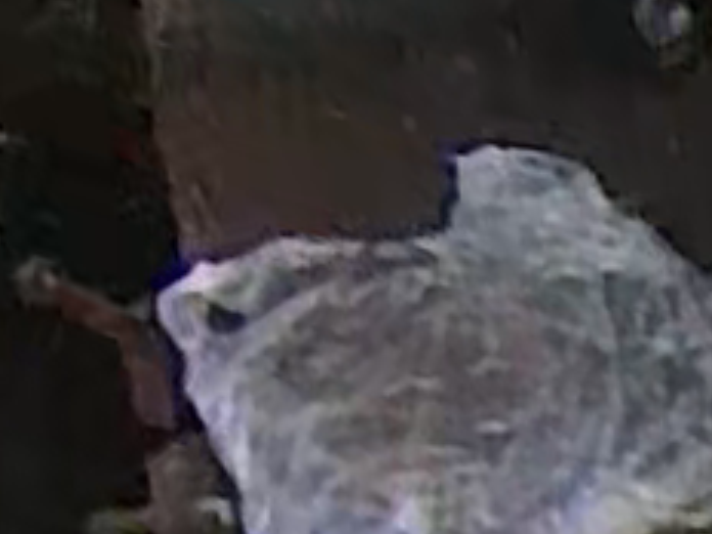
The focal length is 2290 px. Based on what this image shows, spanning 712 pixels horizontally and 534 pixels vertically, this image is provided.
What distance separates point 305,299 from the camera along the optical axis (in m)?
0.887

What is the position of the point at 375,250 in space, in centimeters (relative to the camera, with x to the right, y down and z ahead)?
(0.8, -0.6, 89.9)

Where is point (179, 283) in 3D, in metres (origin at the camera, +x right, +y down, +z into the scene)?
(-0.068, 0.007, 0.888)

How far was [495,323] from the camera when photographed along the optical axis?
0.893 meters

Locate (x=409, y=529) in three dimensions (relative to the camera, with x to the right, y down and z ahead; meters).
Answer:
(0.019, 0.093, 0.806)

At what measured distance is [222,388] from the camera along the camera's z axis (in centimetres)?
86.6

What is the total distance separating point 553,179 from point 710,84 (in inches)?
3.76

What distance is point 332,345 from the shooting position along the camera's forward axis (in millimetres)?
875

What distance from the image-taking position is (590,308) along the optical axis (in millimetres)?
886

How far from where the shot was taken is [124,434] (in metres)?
1.114

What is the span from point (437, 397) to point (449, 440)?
22 mm

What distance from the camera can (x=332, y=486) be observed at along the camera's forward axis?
0.824 m

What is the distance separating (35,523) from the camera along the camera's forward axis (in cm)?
115.3

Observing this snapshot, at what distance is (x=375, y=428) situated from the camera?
0.858 meters

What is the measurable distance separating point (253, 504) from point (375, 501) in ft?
0.146
